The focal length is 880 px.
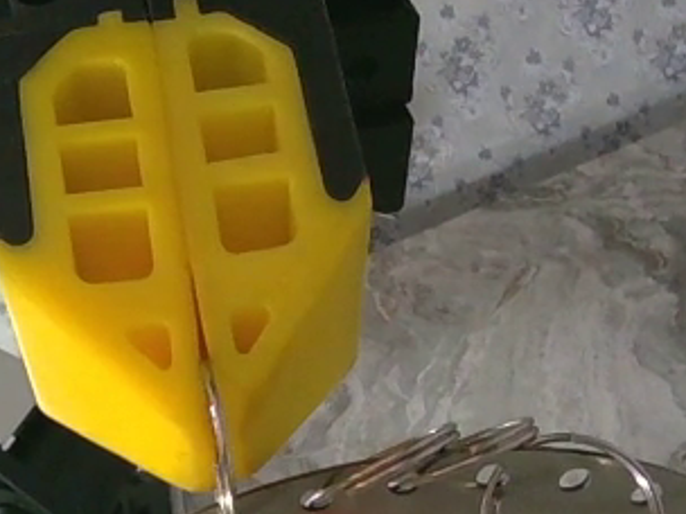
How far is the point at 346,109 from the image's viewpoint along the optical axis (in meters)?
0.12

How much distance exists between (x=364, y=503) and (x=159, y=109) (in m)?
0.06

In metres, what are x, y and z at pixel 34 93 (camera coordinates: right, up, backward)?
(-0.043, 0.023, -0.118)

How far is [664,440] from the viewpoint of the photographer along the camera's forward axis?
1.605ft

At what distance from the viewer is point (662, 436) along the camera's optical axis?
1.615 ft

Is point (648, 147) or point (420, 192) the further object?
point (420, 192)

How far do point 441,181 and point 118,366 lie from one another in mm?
696

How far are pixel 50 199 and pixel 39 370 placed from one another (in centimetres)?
2.3

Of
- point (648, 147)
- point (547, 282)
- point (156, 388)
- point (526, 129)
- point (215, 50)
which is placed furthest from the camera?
point (526, 129)

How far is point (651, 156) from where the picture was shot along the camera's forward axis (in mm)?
720

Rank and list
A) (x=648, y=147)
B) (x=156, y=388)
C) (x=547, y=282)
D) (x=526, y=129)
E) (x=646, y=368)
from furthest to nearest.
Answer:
1. (x=526, y=129)
2. (x=648, y=147)
3. (x=547, y=282)
4. (x=646, y=368)
5. (x=156, y=388)

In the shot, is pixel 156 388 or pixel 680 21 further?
pixel 680 21

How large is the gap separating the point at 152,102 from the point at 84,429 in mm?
46

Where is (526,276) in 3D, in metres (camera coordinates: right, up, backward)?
(0.127, -0.014, -0.643)

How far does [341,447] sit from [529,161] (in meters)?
0.35

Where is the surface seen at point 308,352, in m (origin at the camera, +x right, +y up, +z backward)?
(-0.005, -0.012, -0.114)

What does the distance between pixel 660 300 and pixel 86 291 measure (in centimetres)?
52.7

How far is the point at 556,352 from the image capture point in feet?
1.87

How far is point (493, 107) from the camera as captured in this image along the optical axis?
0.77 metres

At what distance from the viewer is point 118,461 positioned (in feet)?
1.42

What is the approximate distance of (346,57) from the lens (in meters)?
0.17

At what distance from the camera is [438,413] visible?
0.56 metres
